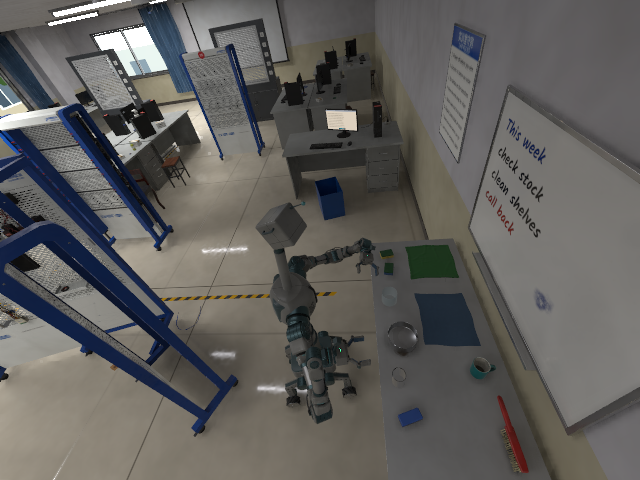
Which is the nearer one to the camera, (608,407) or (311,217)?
(608,407)

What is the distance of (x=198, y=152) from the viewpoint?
6275mm

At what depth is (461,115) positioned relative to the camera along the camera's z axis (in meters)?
1.895

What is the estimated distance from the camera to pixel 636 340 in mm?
755

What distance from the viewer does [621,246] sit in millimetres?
782

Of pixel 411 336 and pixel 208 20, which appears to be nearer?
pixel 411 336

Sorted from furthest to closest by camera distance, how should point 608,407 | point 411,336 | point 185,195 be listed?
point 185,195, point 411,336, point 608,407

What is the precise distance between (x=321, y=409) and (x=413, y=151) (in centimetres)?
337.1

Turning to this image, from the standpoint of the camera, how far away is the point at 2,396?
2.616 metres

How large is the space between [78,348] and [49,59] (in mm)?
9673

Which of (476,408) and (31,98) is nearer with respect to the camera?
(476,408)

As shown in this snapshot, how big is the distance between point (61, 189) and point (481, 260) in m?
4.518

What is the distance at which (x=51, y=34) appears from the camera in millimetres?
8236

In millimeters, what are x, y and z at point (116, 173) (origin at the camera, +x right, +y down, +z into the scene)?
(-2423, -792, 3275)

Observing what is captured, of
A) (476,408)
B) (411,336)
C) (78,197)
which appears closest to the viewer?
(476,408)

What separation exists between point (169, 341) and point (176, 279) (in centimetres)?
197.3

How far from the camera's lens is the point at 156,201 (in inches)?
193.47

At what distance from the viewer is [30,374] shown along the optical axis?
2.744 meters

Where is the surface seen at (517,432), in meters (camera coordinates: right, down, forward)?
(0.904, 0.881, 1.259)

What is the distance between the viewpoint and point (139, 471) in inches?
79.32

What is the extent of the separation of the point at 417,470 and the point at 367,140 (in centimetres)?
340.8

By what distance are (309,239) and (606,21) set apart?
299.7 centimetres

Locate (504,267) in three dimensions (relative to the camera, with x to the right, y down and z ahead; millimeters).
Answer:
(969, 144, 1445)
